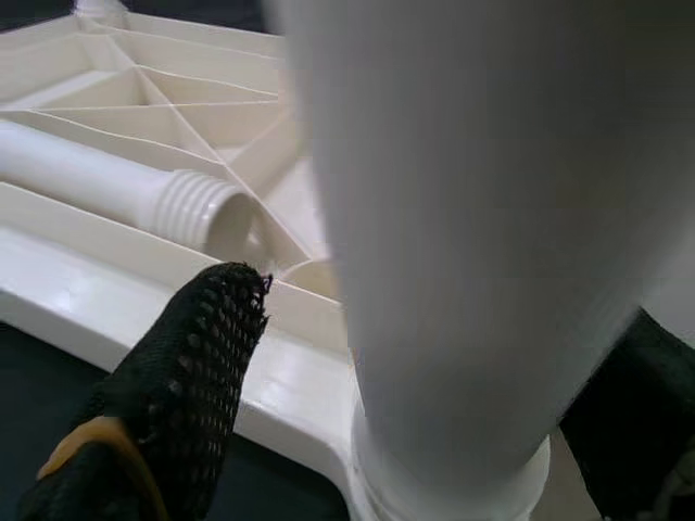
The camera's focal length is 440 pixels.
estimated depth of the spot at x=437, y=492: 7.7 centimetres
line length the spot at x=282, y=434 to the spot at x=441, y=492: 8.7 centimetres
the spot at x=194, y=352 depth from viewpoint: 6.5 centimetres
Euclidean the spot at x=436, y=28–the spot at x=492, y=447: 5.9 centimetres
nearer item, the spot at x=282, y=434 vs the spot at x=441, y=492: the spot at x=441, y=492
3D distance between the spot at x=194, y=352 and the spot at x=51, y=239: 19.0 centimetres
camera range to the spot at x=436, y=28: 4.3 centimetres
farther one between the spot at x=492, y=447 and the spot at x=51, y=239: the spot at x=51, y=239
